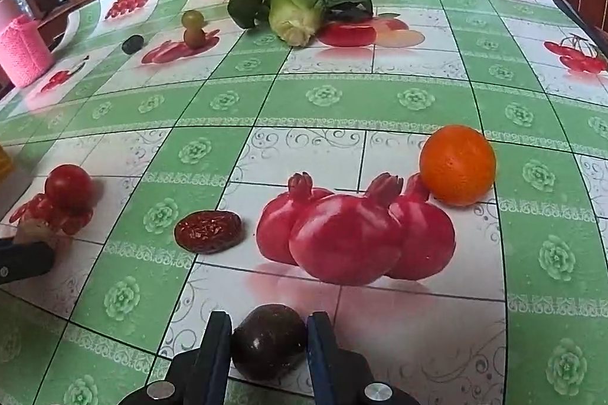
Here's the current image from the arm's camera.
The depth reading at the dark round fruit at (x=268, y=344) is 112 mm.
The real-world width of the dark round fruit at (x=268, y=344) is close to 28 mm.
